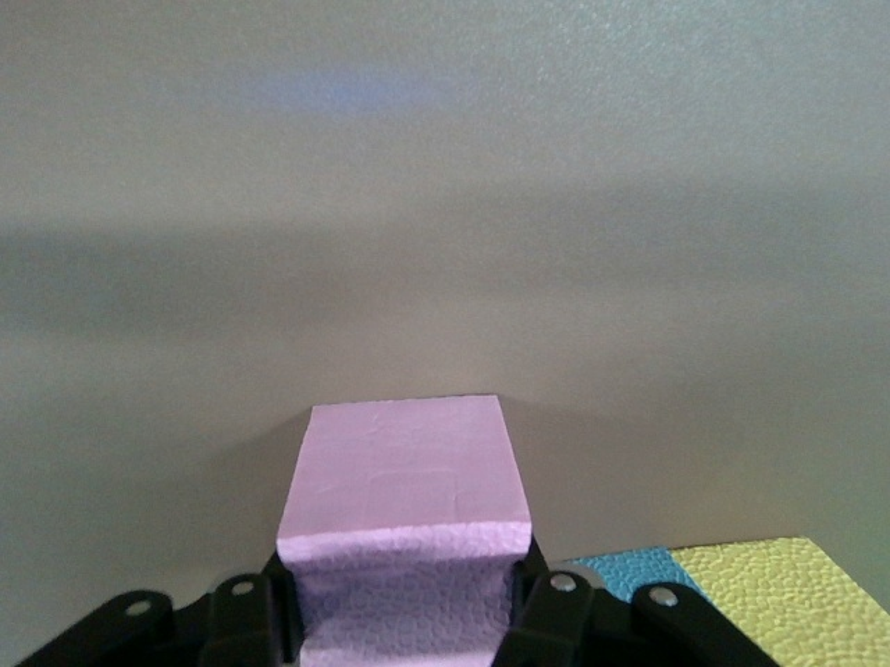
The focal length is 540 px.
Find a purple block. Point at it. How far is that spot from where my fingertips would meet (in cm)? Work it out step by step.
Where the fingertips would meet: pixel (412, 531), depth: about 16.4 cm
Purple block: pixel (406, 527), depth: about 11.8 cm
Ahead = object depth - fingertip depth = 11.8 - 16.4 = -4.6 cm
Right of the fingertips: about 0.2 cm
Down from the fingertips: about -1.8 cm
Distance = sqrt(ahead^2 + right^2 + down^2) = sqrt((-4.6)^2 + 0.2^2 + (-1.8)^2) = 4.9 cm
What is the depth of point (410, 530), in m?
0.118
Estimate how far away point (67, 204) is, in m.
0.145
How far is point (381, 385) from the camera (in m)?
0.173
